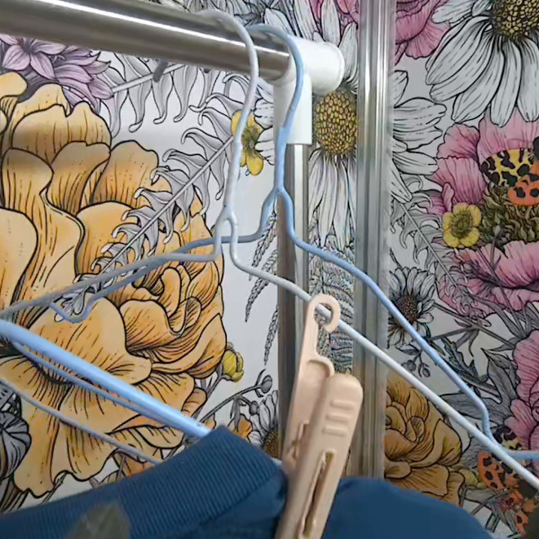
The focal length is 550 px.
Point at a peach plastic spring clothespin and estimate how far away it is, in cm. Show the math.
Position in the image: (327, 398)
Opposite edges: (286, 428), (350, 440)
Size in pixels = √((350 − 286)² + (440 − 428)²) = 65 px
Physical size ≈ 2.1 cm
Depth = focal length × physical size / size in pixels = 550 × 2.1 / 65 = 17.8 cm
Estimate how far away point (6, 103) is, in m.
0.399
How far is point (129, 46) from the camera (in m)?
0.231
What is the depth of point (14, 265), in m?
0.407
